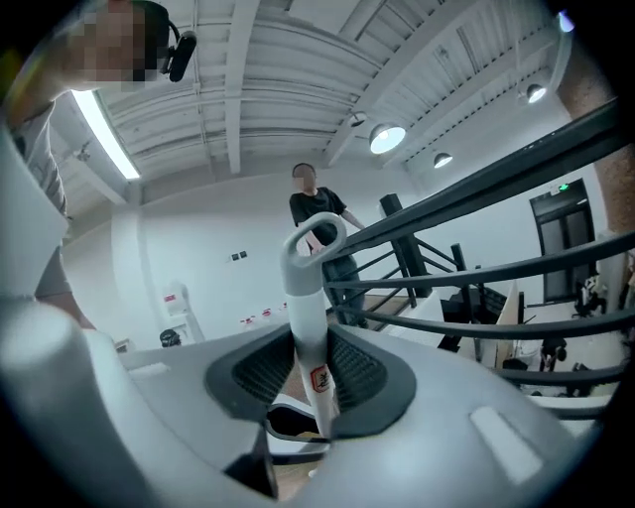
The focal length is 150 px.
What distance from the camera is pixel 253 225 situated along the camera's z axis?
7.239ft

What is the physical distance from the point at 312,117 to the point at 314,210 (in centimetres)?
194.0

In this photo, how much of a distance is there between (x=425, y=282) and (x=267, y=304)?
208.2 cm

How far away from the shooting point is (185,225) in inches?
71.22

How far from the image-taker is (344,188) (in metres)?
3.019

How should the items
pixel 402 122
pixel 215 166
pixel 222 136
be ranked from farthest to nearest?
pixel 402 122, pixel 215 166, pixel 222 136

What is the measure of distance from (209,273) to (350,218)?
1986 millimetres

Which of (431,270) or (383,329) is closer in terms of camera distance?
(383,329)

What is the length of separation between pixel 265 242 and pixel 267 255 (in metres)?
0.202

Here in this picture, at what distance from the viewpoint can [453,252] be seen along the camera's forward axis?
213.7cm

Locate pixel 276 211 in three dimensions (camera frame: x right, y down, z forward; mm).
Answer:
(-617, -634, 2376)

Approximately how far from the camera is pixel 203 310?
1.741 metres

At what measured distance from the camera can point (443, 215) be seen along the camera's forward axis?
30.1 cm

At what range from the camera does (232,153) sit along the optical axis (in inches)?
68.19

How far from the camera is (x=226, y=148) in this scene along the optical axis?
74.49 inches

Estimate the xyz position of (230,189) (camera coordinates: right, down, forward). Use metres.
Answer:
(-1.342, -0.992, 2.141)

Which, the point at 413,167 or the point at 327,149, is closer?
the point at 327,149

